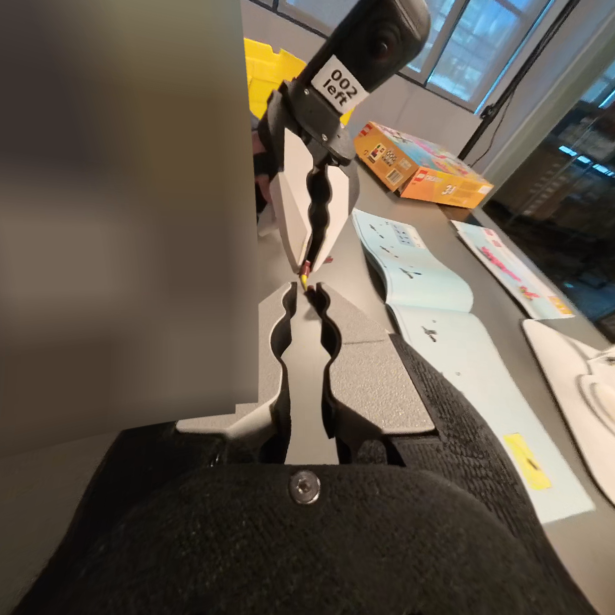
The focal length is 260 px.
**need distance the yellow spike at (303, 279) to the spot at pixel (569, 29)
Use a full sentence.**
The distance separating the yellow spike at (303, 279) and the spot at pixel (569, 29) is roughly 155.0 inches.

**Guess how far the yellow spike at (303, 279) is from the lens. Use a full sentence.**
By my estimate, the yellow spike at (303, 279) is 6.2 inches from the camera.

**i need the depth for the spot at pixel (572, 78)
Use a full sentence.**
The spot at pixel (572, 78) lies at roughly 93.6 inches from the camera.

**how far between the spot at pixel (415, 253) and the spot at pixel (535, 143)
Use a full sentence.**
The distance of the spot at pixel (415, 253) from the spot at pixel (535, 143) is about 145.8 inches.

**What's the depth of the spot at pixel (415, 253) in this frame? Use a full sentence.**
The camera's distance to the spot at pixel (415, 253) comes out to 14.9 inches.

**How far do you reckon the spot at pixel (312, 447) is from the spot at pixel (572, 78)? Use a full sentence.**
The segment joining the spot at pixel (312, 447) and the spot at pixel (572, 78) has a length of 155.7 inches.

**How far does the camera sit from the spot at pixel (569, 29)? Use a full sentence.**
From where the picture was taken, the spot at pixel (569, 29) is about 88.8 inches away.

